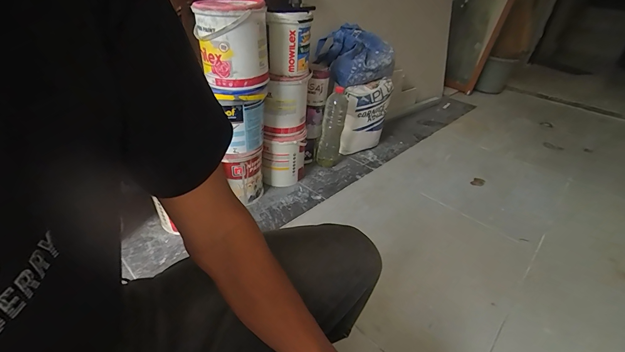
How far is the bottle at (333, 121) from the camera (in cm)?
119.9
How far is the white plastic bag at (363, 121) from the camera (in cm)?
130.7
